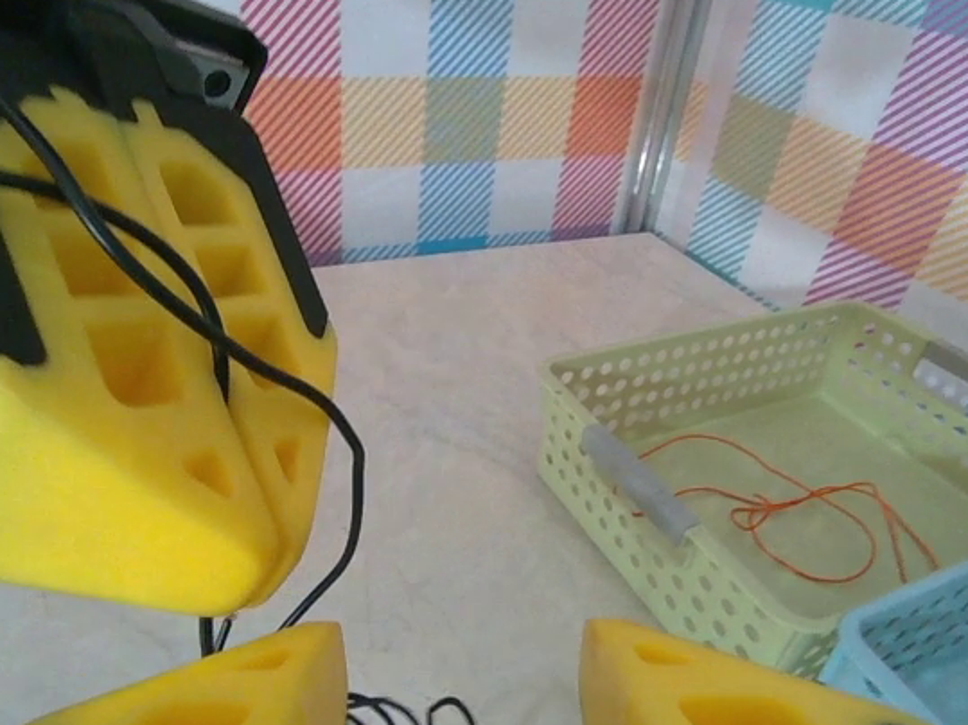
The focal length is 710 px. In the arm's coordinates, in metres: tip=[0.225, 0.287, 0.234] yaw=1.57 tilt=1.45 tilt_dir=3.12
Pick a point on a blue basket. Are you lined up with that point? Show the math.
Blue basket: pixel (940, 648)
Going straight down, the gripper lands: below the image
Error right in the image ≈ 0.258 m
Error up in the image ≈ 0.158 m
Image right, in the arm's axes = (cos(yaw), sin(yaw)) = (cos(1.57), sin(1.57)) = (0.001, 1.000)
Image up, in the arm's axes = (-sin(yaw), cos(yaw)) = (-1.000, 0.001)
Move = error right × image right + error up × image up = 0.258 × (0.001, 1.000) + 0.158 × (-1.000, 0.001) = (-0.158, 0.258) m
Target = tip + move = (0.225, 0.287) + (-0.158, 0.258) = (0.067, 0.545) m
Distance to move = √((-0.158)² + 0.258²) = 0.303 m
Lined up (within 0.02 m)? 0.303 ≥ 0.02, so no
